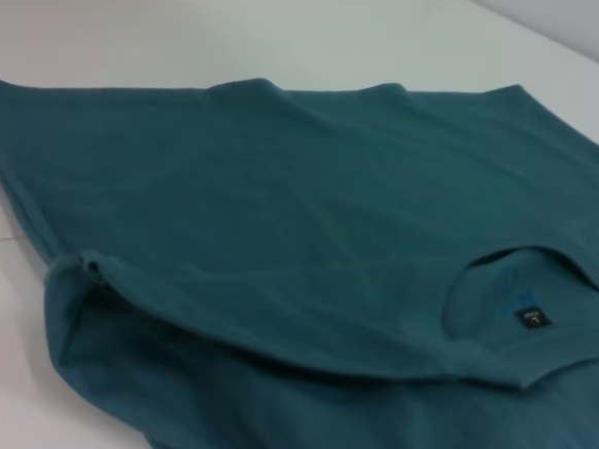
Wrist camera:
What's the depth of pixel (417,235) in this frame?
roughly 15.8 inches
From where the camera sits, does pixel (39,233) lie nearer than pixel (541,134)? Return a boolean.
true
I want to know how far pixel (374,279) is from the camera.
roughly 13.9 inches
